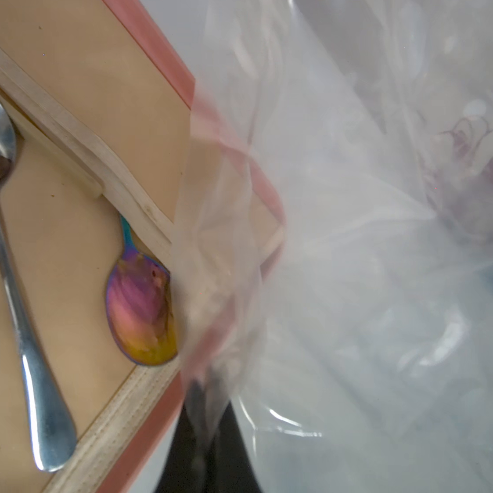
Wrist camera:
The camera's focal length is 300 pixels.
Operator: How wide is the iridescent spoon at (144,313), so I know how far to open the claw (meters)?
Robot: 0.033 m
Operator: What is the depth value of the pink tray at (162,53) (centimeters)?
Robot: Close to 18.6 cm.
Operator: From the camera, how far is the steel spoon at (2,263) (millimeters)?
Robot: Roughly 133 mm from the viewpoint.
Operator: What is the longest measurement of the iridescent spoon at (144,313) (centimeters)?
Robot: About 6.7 cm, I think.
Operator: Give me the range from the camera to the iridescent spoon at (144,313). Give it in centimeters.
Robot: It's about 14.9 cm away.
